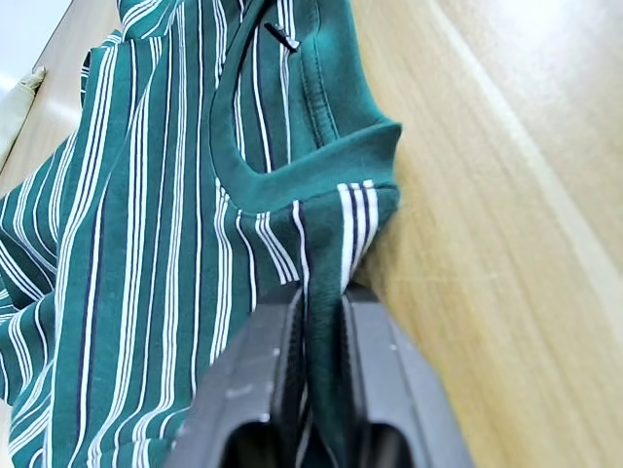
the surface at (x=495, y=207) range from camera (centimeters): 8.7
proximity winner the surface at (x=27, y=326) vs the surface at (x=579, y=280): surface at (x=579, y=280)
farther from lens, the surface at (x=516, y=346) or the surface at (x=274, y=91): surface at (x=274, y=91)
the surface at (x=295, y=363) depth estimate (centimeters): 7.2
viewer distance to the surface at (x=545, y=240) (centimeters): 7.9
